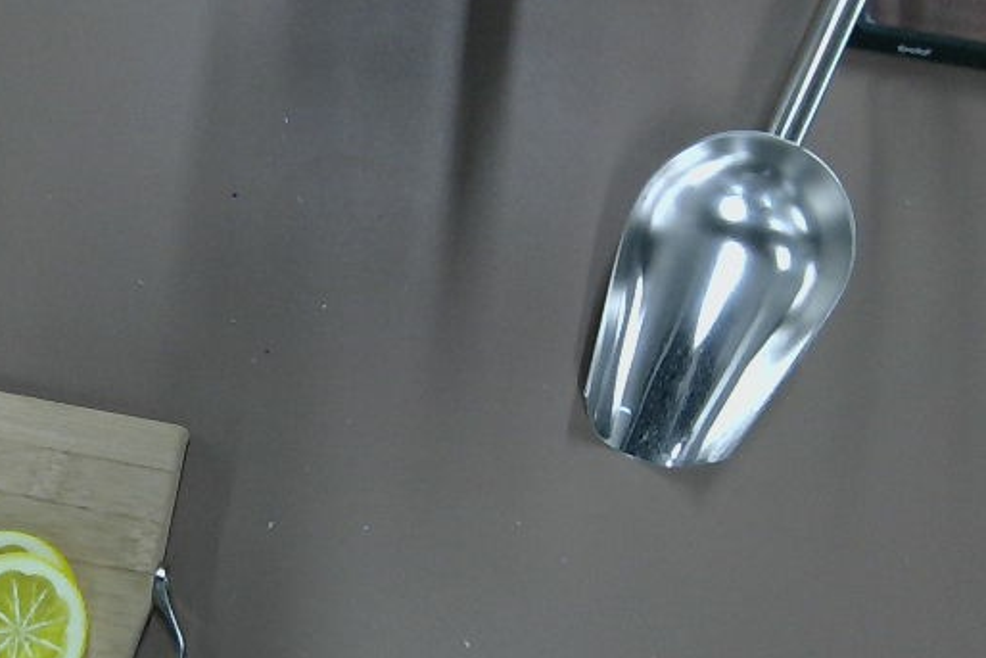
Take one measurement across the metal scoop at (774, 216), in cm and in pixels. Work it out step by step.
True size ≈ 8.9 cm
Edges: (681, 152), (851, 270)
Size in the image = √((851 − 681)² + (270 − 152)²) = 207 px
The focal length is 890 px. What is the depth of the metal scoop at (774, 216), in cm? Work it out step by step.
Distance = focal length × true size / size in the image = 890 × 8.9 / 207 = 38.3 cm
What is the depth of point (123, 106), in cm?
42.3
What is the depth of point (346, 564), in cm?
40.1
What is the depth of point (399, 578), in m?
0.40
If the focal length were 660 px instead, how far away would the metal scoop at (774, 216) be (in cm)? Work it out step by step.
Distance = focal length × true size / size in the image = 660 × 8.9 / 207 = 28.4 cm
